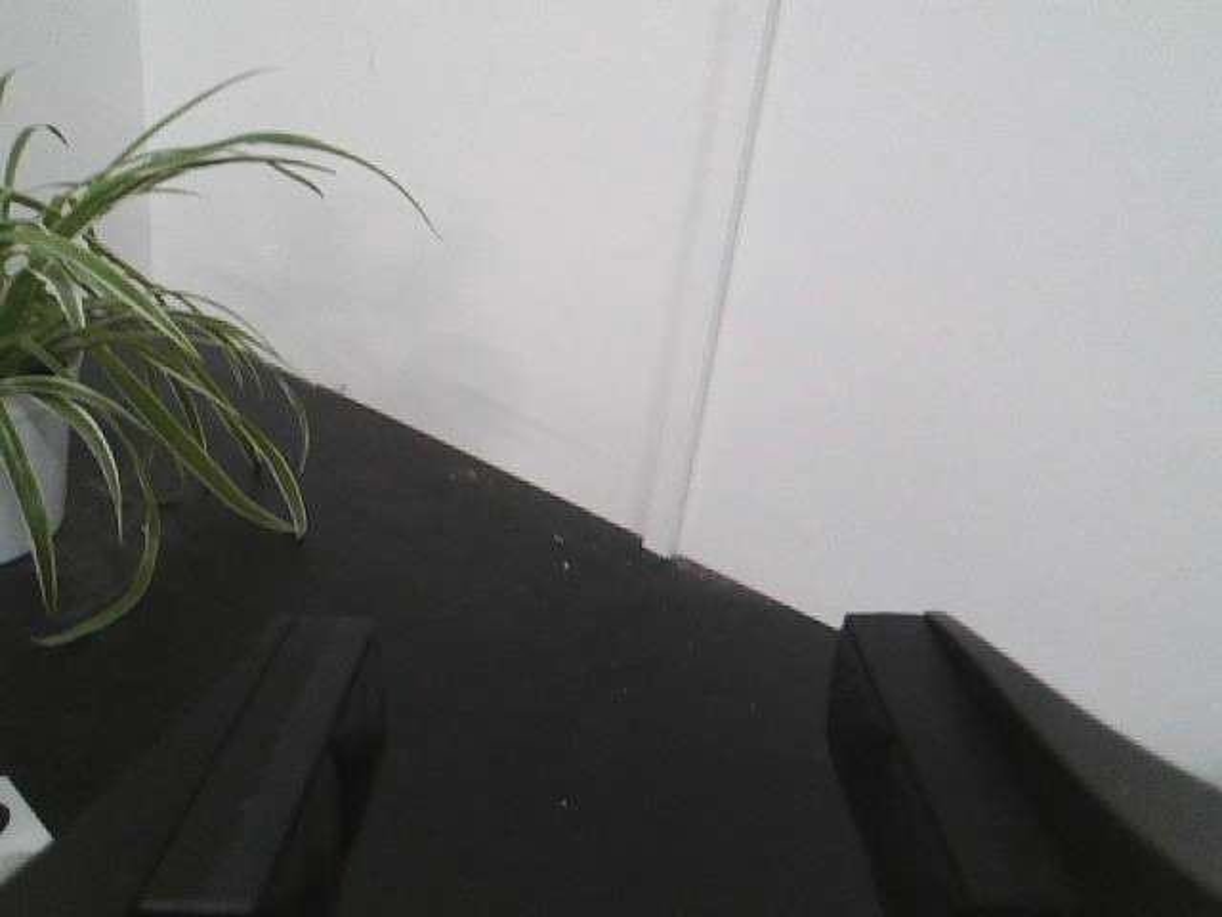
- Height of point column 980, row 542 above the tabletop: 11.0 cm.
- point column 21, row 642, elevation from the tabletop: 0.0 cm.
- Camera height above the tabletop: 39.6 cm.
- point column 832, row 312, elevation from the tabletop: 23.2 cm.
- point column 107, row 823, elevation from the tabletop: 33.1 cm.
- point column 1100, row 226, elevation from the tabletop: 32.6 cm.
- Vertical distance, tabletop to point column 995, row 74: 39.8 cm.
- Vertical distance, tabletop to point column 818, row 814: 0.0 cm.
